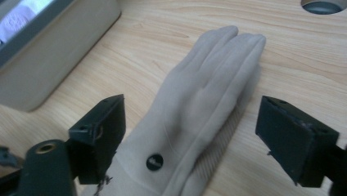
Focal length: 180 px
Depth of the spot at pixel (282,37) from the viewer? roughly 213 mm
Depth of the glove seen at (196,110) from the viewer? roughly 163 mm
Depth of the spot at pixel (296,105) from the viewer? roughly 169 mm
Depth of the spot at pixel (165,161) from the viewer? roughly 151 mm
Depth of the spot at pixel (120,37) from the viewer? roughly 305 mm
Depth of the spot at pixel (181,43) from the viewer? roughly 257 mm
